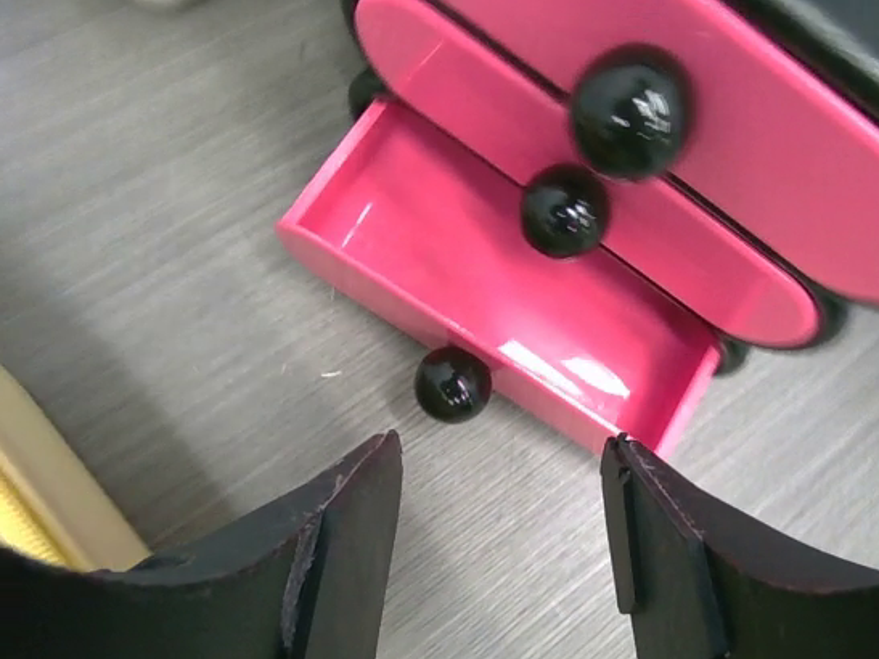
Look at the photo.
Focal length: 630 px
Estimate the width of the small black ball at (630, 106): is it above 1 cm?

yes

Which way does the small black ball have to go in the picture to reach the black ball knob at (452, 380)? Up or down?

down

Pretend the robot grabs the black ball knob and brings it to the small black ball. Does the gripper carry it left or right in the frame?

right

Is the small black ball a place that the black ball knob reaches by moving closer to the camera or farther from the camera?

closer

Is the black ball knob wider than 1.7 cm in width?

yes

